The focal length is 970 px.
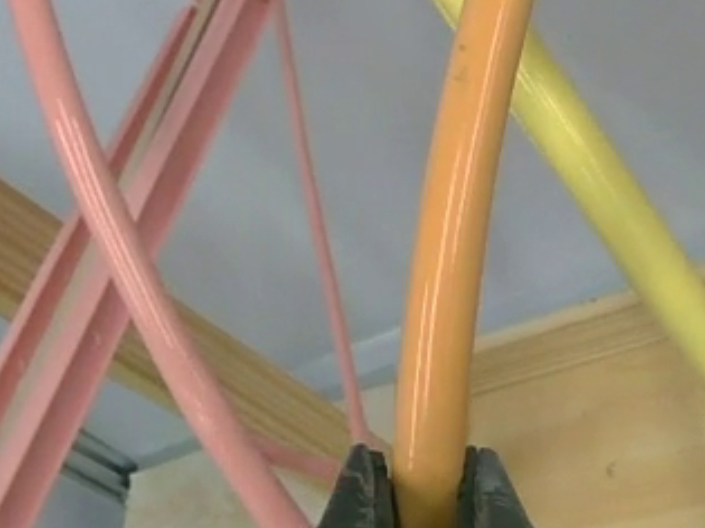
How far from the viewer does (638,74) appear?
23.19 inches

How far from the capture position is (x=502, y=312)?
0.743m

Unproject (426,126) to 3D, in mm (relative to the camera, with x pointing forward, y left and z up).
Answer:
(627, -49, 87)

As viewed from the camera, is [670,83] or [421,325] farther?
[670,83]

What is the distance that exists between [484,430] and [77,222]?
15.13 inches

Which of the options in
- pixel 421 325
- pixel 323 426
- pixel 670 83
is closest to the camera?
pixel 421 325

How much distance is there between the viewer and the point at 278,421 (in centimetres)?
49.3

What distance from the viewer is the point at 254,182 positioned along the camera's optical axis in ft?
2.197

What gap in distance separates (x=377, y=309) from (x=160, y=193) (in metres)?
0.417

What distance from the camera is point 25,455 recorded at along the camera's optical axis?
31.0 centimetres

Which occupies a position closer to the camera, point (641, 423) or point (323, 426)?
point (323, 426)

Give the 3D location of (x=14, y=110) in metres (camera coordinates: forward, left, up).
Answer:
(0.619, 0.205, 0.092)

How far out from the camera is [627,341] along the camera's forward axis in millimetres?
628

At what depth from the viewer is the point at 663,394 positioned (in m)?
0.603

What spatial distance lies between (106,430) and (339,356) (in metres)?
0.245

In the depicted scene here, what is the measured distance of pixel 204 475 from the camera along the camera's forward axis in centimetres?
81.8

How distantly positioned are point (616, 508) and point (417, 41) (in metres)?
0.307

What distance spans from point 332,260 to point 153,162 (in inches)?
14.09

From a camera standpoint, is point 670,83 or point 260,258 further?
point 260,258

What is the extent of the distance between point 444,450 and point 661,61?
51.3cm

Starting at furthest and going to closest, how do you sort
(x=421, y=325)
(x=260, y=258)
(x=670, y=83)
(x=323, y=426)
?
(x=260, y=258) > (x=670, y=83) > (x=323, y=426) > (x=421, y=325)

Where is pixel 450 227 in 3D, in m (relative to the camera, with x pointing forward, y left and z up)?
(0.124, -0.013, 0.005)

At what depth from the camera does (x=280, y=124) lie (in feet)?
2.069
